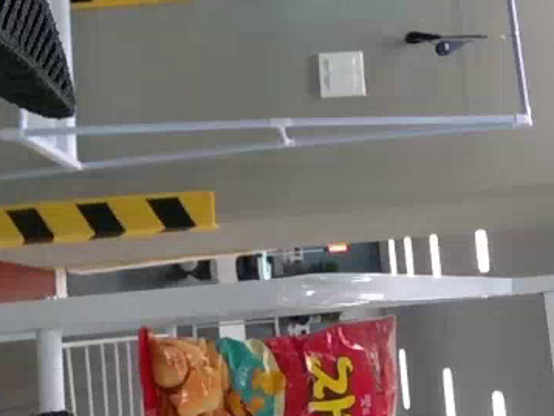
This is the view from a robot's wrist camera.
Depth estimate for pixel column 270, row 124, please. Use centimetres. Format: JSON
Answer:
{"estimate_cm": 132.2}
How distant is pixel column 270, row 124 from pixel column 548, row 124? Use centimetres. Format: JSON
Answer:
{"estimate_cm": 76.6}
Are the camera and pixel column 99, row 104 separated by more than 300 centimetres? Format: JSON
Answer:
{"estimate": false}
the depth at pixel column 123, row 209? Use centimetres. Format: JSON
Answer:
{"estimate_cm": 161.0}
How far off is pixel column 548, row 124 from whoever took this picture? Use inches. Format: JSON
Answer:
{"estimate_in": 61.8}
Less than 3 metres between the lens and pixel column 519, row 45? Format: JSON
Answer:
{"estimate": true}
